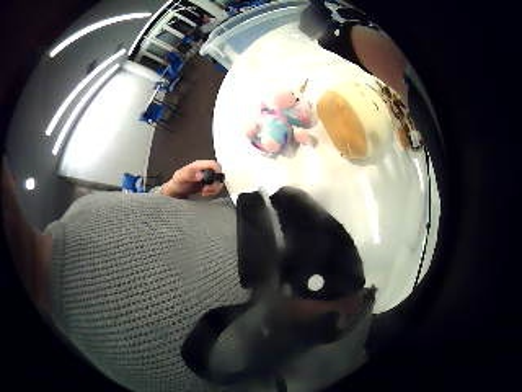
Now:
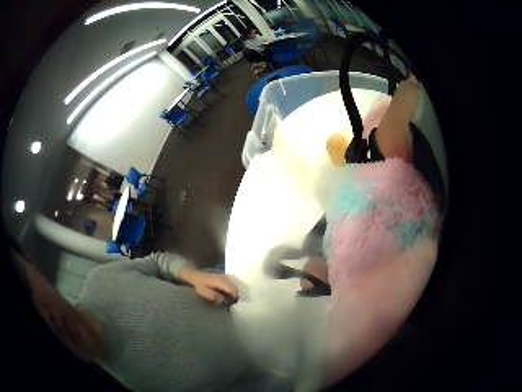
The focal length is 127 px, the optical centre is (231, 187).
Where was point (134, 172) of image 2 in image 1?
[129, 177]
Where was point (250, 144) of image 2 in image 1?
[205, 49]
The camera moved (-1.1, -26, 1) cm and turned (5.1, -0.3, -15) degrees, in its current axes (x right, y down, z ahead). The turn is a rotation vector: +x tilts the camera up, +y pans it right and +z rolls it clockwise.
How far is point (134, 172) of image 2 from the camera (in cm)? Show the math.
Same point in image 1: (129, 177)
Lens distortion: too large to triangulate
Estimated depth ≈ 237.6 cm
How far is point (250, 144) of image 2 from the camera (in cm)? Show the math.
Same point in image 1: (205, 49)
Lens distortion: too large to triangulate
Estimated depth ≈ 23.1 cm
